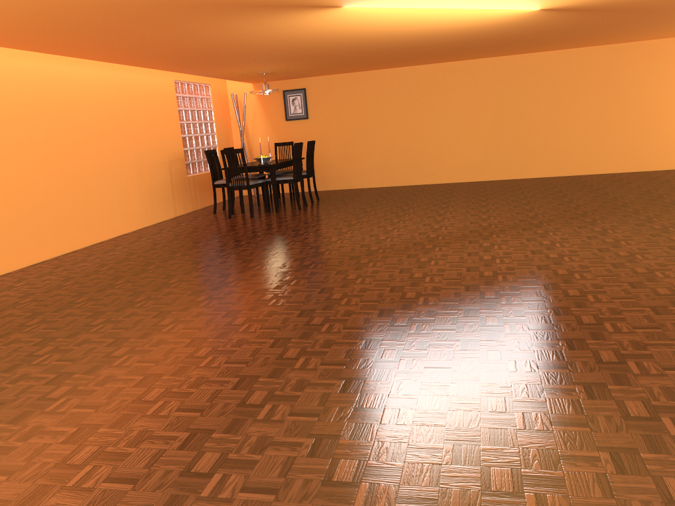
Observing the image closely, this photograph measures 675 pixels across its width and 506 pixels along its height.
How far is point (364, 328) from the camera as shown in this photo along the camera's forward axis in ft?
9.03

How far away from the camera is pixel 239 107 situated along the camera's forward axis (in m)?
9.14

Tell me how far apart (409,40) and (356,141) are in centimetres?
314

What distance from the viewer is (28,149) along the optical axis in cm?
505

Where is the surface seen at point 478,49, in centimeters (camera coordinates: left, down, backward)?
(-170, -246, -707)

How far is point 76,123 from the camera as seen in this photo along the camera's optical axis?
18.6 feet

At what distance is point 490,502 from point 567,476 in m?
0.24

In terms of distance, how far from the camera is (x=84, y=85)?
5812mm

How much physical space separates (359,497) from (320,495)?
0.10m

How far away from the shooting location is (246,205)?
7996 mm

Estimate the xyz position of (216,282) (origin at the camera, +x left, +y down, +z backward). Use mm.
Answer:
(799, 198, -3862)

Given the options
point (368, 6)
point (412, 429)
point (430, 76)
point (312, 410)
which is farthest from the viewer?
point (430, 76)

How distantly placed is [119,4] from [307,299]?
6.47 feet

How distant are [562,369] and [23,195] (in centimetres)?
461

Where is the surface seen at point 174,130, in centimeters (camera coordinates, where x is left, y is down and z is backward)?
(209, -158, -750)

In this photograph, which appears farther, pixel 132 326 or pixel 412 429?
pixel 132 326

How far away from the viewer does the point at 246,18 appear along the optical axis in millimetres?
4008

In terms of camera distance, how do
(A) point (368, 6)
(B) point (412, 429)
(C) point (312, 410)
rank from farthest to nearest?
(A) point (368, 6) → (C) point (312, 410) → (B) point (412, 429)

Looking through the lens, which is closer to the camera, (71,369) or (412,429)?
(412,429)

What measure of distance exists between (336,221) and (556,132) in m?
4.01

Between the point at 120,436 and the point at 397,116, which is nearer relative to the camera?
the point at 120,436

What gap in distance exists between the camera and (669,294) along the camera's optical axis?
2.87m

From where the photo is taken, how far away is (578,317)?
2650 mm
